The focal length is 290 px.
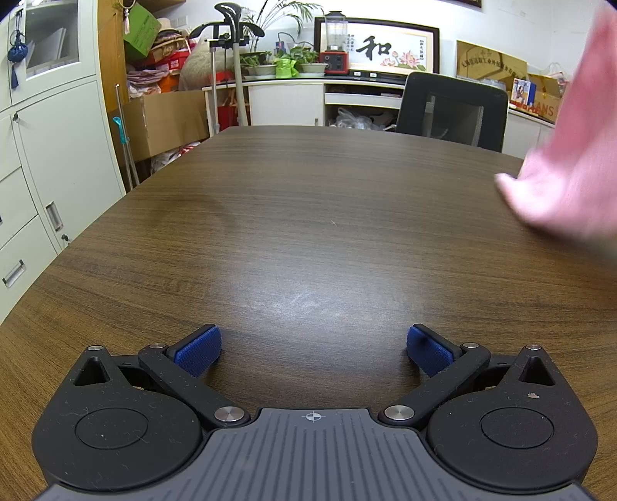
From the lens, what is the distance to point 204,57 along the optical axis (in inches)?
51.65

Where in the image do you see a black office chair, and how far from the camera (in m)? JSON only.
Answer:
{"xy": [450, 109], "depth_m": 0.922}

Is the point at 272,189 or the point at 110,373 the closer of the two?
the point at 110,373

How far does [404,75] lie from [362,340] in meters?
1.985

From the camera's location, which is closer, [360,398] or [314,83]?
[360,398]

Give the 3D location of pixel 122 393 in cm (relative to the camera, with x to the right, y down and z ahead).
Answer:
(-5.2, 3.5, 5.8)

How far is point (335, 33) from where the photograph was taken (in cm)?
135.0

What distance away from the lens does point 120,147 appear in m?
0.990

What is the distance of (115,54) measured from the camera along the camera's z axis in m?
0.992

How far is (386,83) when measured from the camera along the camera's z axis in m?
1.230

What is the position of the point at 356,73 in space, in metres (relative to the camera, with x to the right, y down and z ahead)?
(0.257, -1.171, 1.502)

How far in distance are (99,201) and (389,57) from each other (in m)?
1.853

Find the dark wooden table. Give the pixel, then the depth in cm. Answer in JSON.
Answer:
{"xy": [293, 216], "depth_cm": 25.4}

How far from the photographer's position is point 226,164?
1.211 feet

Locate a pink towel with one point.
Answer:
(567, 165)

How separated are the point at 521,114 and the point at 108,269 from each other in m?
1.789

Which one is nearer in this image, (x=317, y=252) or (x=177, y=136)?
(x=317, y=252)

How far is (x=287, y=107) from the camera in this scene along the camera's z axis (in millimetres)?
1359

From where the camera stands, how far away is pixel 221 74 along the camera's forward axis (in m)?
1.276

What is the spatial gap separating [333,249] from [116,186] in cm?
114.1
